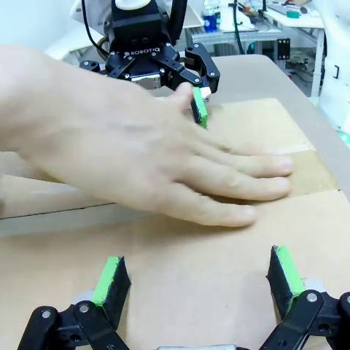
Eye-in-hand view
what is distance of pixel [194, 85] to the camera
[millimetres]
258 millimetres.
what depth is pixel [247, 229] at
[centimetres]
15.9 centimetres.
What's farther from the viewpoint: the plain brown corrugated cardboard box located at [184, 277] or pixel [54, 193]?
Pixel [54, 193].
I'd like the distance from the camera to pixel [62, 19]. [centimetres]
231.0 centimetres.
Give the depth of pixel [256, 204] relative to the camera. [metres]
0.182 metres.
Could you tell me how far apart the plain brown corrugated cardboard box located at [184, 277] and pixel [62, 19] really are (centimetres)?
302.4 centimetres.
